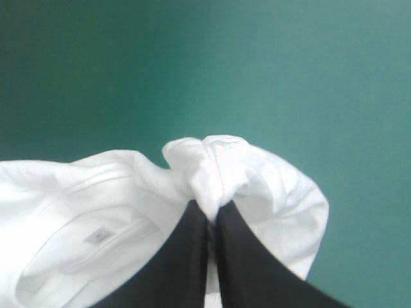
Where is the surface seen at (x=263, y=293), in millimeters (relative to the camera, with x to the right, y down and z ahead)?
(12, 31, 63)

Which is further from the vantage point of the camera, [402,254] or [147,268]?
[402,254]

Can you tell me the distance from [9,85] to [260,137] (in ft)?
0.778

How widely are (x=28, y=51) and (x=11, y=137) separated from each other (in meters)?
0.088

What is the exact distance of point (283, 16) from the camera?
30.5 centimetres

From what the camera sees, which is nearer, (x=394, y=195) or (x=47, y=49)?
(x=394, y=195)

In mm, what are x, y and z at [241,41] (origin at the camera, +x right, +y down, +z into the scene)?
(35, -92, 299)

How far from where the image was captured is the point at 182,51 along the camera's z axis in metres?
0.300

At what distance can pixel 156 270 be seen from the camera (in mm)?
74

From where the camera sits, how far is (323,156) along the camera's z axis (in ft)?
0.851

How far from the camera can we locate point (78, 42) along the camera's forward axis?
1.018ft

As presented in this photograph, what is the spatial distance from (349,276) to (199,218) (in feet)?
0.601

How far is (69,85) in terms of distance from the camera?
296 millimetres

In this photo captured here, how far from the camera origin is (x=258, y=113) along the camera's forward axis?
274 millimetres

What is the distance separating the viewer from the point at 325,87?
278 mm

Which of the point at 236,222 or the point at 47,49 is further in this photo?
the point at 47,49

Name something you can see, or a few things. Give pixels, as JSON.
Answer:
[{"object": "small grey neck label", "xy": [97, 236]}]
